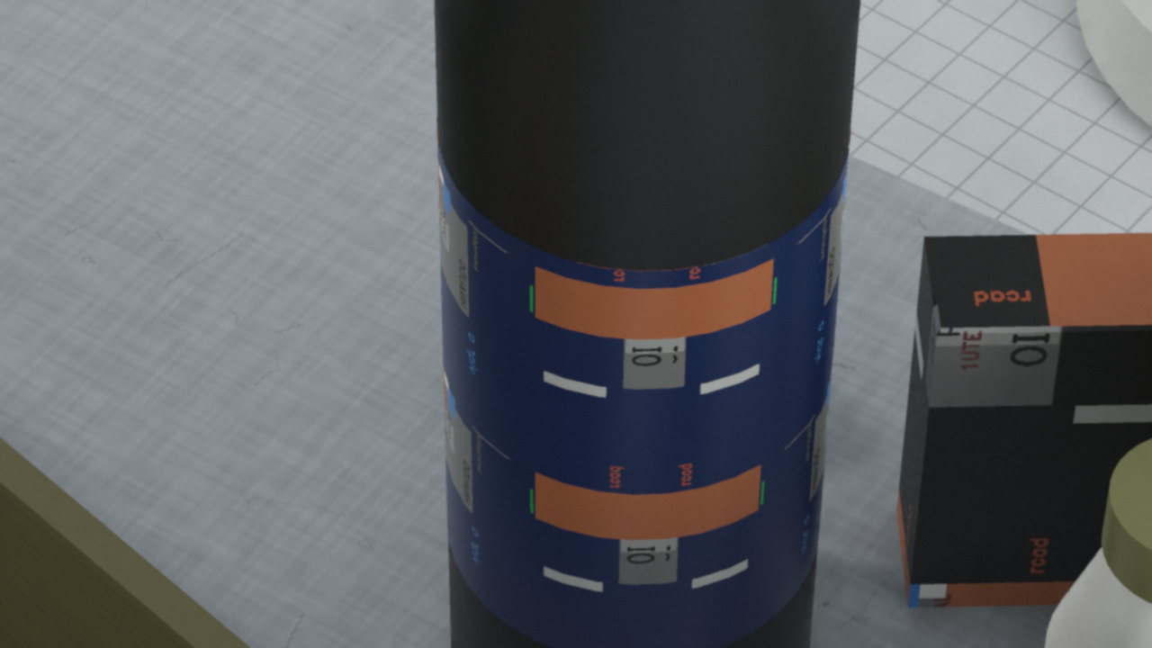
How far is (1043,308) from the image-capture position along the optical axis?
77.4cm

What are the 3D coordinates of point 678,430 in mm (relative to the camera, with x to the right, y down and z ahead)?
(19, 20, 722)

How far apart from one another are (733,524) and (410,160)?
0.681 feet

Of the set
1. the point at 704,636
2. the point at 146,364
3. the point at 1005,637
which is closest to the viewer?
the point at 704,636

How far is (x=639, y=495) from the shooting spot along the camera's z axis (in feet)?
2.407

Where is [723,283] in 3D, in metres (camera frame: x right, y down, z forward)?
(0.026, -0.007, 0.696)

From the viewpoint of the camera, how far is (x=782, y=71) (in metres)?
0.669

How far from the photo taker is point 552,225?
68.8 centimetres

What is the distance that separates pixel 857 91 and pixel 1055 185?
56 mm

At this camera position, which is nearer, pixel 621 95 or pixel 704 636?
pixel 621 95

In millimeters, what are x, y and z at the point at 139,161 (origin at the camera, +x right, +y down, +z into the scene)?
(-103, -39, 926)

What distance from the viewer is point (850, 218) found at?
914 mm

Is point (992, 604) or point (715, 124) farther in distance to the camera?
point (992, 604)

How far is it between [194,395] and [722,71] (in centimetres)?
24.4

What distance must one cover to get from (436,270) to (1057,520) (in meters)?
0.168

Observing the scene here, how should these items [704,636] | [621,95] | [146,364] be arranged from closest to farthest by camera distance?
[621,95] → [704,636] → [146,364]

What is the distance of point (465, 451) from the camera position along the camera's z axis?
2.474 ft

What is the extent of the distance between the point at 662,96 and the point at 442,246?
3.19 inches

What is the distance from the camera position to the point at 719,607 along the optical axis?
2.504 ft

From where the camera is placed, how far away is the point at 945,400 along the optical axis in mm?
784

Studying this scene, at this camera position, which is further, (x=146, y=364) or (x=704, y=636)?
(x=146, y=364)

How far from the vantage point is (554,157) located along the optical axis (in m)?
0.676

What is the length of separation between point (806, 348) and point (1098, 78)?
0.805ft
